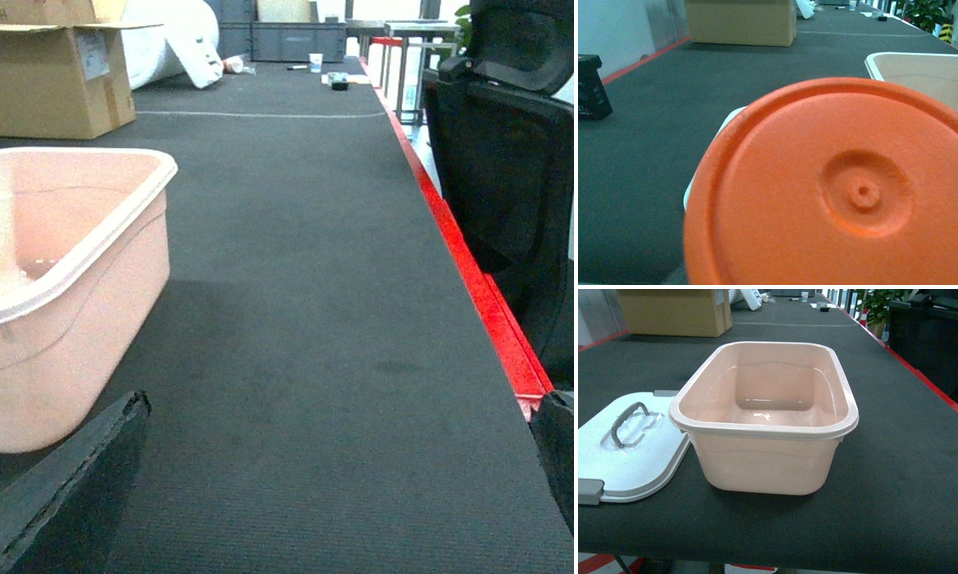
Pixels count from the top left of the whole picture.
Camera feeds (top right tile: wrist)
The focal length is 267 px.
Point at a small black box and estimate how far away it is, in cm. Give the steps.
Position in the image: (590, 87)
Edges: (595, 55), (595, 120)
Size in the image = 120 − 55 = 65 px
Actual size ≈ 14.2 cm
Distance from the camera = focal length × actual size ÷ size in the image = 267 × 14.2 ÷ 65 = 58.3 cm
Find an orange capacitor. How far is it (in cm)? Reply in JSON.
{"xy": [841, 192], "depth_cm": 7.5}
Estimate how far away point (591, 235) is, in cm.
34.5
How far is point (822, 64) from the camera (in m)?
0.974
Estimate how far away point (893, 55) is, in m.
0.513
